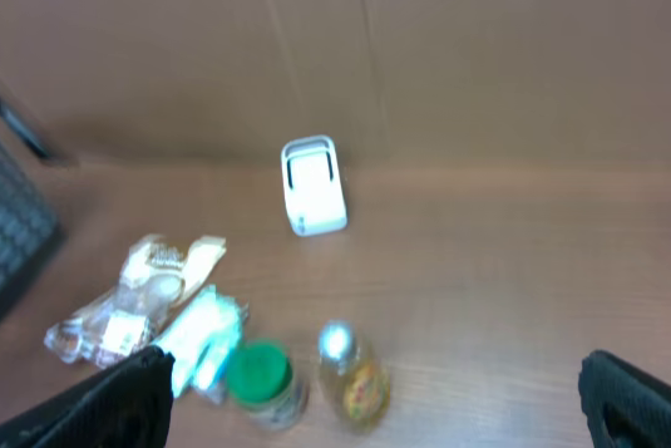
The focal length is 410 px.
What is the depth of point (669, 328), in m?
0.476
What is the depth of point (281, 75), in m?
0.668
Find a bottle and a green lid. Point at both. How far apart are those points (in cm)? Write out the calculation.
Bottle: pixel (355, 379), depth: about 37.3 cm
Green lid: pixel (260, 372), depth: about 42.2 cm
Offset in the image plane: about 10.4 cm
Depth offset = 42.2 - 37.3 = 4.9 cm
Total distance = sqrt(offset in the image plane^2 + depth offset^2) = sqrt(10.4^2 + 4.9^2) = 11.5 cm
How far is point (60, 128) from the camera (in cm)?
87.8
